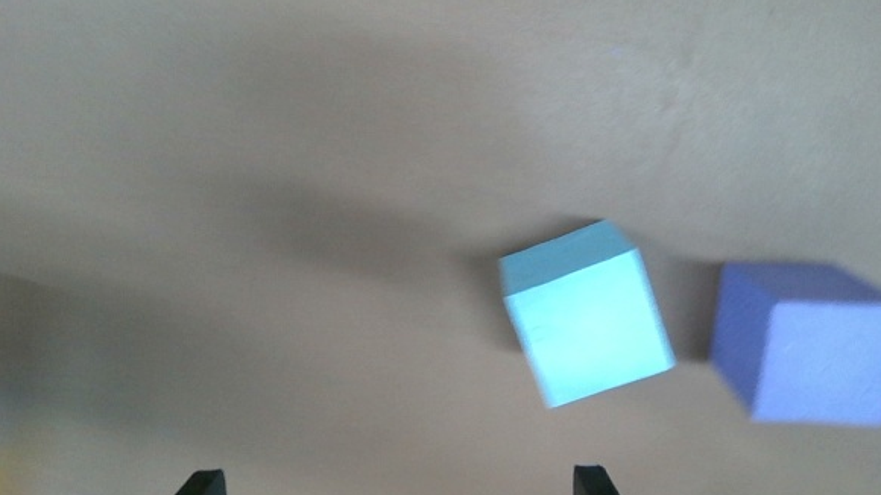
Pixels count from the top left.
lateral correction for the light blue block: 0.078 m to the right
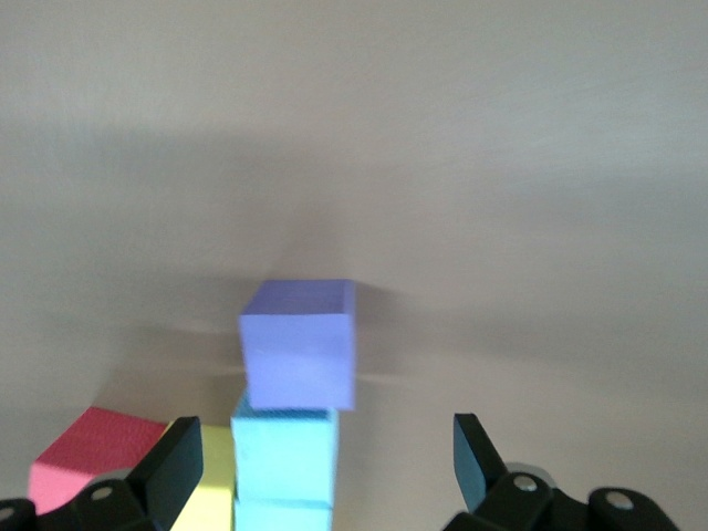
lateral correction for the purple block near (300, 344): 0.019 m to the left
